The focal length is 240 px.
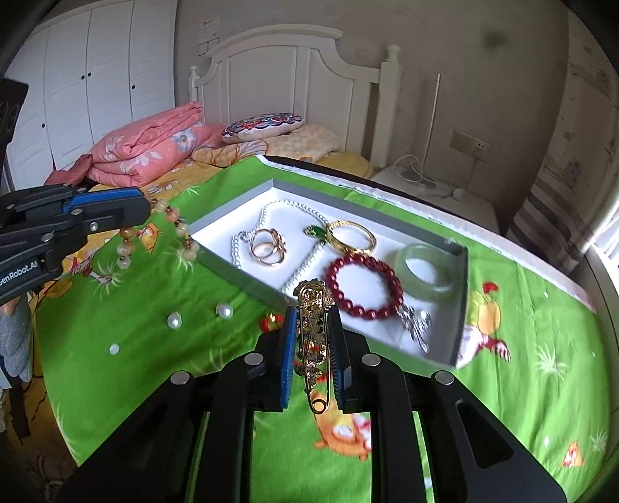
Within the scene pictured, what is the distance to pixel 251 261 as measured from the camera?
251 millimetres

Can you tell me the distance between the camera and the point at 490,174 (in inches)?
29.64

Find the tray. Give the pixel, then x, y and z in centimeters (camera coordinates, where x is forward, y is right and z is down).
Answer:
[232,205], at (29.6, -10.3, -6.6)

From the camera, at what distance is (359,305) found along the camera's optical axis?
20.3 cm

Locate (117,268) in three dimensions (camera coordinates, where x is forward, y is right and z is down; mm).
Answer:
(227, -245, 16)

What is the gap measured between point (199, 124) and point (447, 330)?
132.0 cm

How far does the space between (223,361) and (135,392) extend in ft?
0.285

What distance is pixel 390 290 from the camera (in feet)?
0.743

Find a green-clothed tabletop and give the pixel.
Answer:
(522, 310)

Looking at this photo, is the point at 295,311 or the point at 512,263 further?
the point at 512,263

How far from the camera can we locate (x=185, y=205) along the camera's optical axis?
1.128ft

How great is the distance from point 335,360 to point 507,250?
394 millimetres

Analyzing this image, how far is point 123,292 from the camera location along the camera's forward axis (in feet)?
0.670

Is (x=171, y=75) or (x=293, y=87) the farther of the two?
(x=171, y=75)

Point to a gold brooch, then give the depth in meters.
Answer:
[313,329], 0.118 meters

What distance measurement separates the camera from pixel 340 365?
77 millimetres

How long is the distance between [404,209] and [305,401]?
1.051ft

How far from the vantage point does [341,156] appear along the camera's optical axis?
97.7cm

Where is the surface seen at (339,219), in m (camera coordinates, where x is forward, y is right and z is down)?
(0.296, 0.035, -0.045)

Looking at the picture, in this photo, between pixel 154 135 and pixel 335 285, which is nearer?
pixel 335 285
